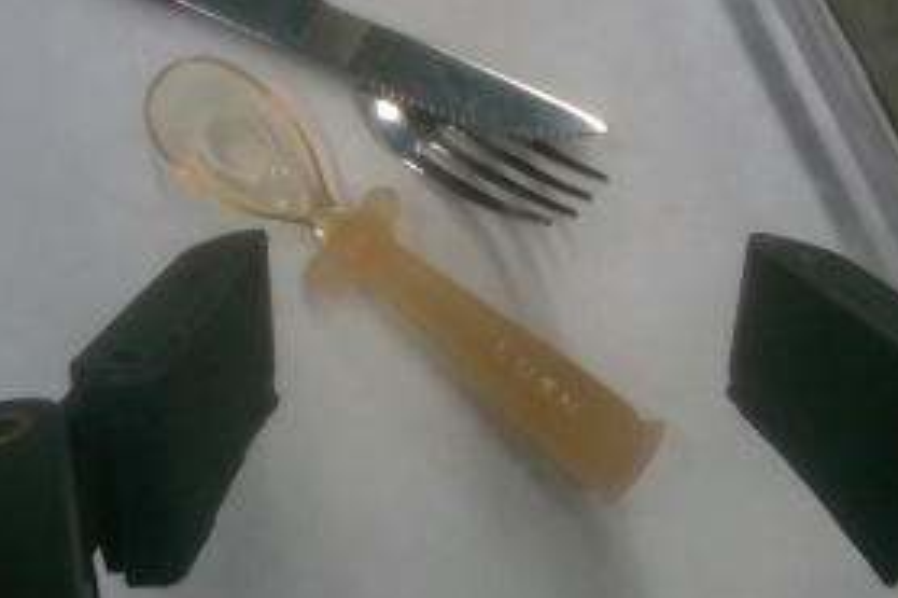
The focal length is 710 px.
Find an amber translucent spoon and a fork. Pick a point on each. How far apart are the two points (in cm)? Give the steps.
Amber translucent spoon: pixel (227, 130), depth ≈ 16.7 cm
Fork: pixel (466, 156), depth ≈ 16.4 cm
Gap across the image ≈ 5.7 cm
Depth gap = 16.7 − 16.4 = 0.3 cm
Distance = √(gap across the image² + depth gap²) = √(5.7² + 0.3²) = 5.7 cm
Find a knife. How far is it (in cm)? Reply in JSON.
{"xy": [447, 85], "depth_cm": 16.2}
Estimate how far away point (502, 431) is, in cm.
15.1
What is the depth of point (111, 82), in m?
0.17
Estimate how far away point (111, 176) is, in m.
0.16
